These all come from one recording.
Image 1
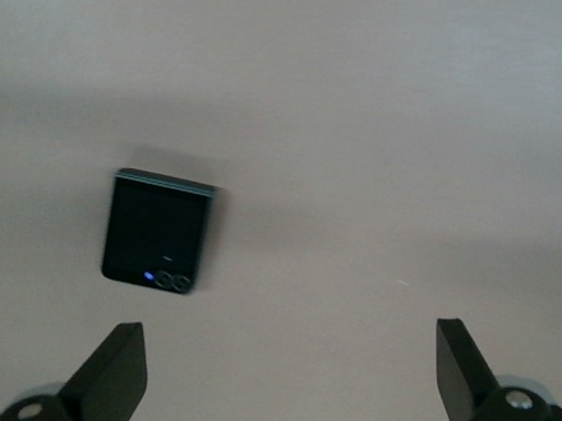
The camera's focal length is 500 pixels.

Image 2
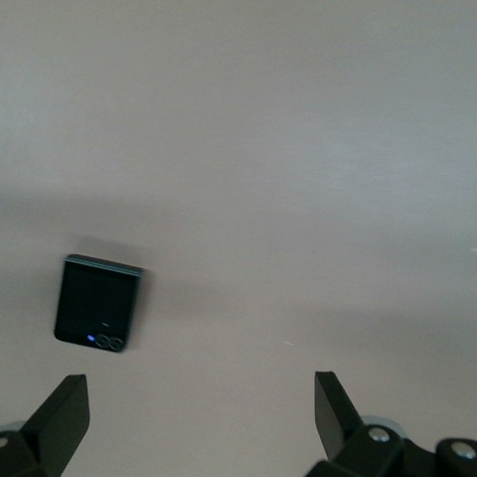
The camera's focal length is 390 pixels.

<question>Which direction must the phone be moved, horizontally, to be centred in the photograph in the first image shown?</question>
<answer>right</answer>
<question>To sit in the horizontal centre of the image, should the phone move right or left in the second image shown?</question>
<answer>right</answer>
